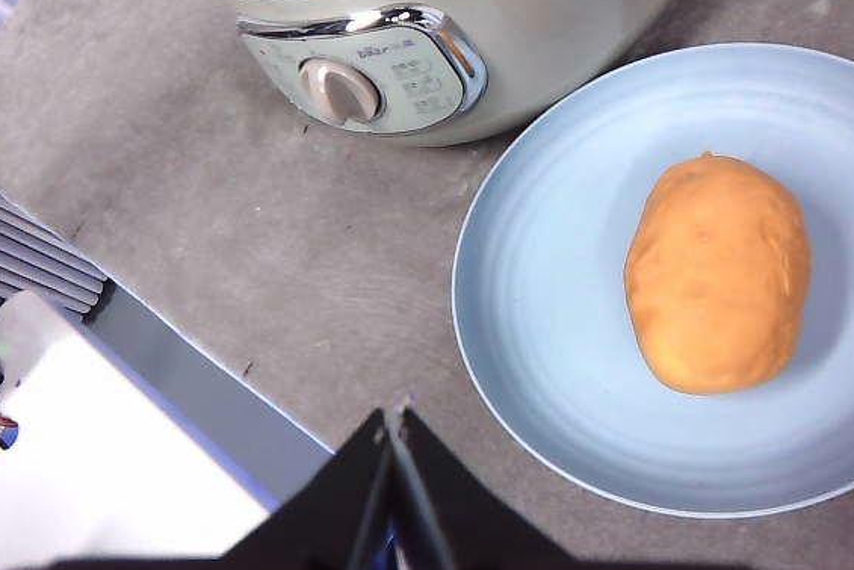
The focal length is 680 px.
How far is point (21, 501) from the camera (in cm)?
43.6
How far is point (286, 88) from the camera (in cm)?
34.6
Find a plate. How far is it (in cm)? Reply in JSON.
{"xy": [553, 360], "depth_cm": 30.3}
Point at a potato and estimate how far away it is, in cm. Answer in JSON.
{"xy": [718, 262], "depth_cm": 23.2}
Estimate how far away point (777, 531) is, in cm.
24.6
